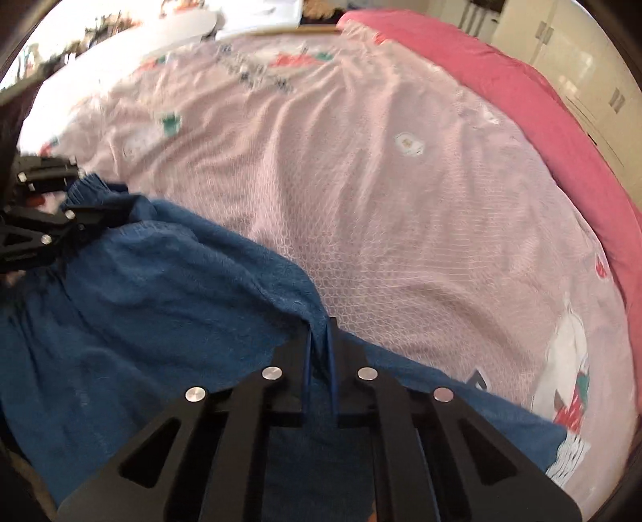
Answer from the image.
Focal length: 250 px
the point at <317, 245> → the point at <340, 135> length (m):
0.121
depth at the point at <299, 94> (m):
0.229
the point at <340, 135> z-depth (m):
0.204
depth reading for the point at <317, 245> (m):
0.151
